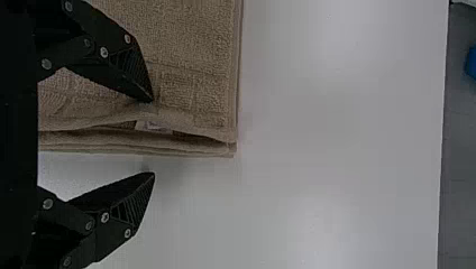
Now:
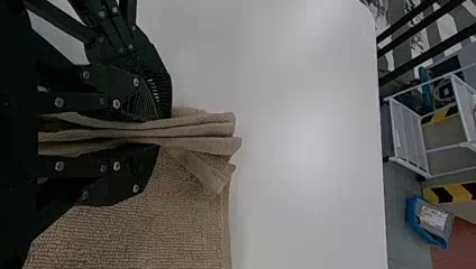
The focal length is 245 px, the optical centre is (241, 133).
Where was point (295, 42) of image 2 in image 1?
out of view
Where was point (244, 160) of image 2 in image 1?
out of view
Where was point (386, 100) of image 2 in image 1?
out of view
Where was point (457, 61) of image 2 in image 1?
out of view
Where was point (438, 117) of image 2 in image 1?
out of view
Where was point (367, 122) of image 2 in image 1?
out of view
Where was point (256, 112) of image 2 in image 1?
out of view
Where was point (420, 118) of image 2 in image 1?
out of view
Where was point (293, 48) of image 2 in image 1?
out of view
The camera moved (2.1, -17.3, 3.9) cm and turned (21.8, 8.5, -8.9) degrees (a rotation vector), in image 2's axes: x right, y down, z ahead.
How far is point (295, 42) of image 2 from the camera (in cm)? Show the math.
Match in image 1: out of view, so can't triangulate
Depth ≈ 41.5 cm
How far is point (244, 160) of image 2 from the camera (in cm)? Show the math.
Match in image 1: out of view, so can't triangulate
Depth ≈ 29.2 cm
